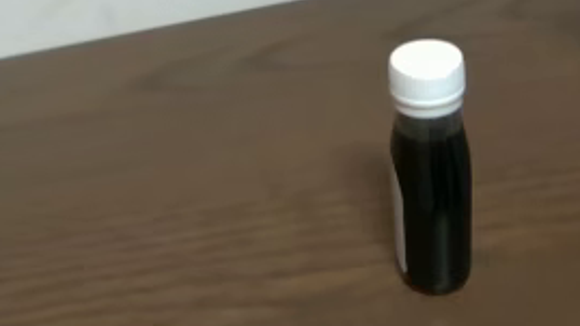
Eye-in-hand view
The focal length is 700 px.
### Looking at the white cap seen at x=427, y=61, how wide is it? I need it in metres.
The white cap seen at x=427, y=61 measures 0.03 metres across.

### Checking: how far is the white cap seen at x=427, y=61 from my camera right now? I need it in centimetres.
The white cap seen at x=427, y=61 has a depth from the camera of 28 centimetres.

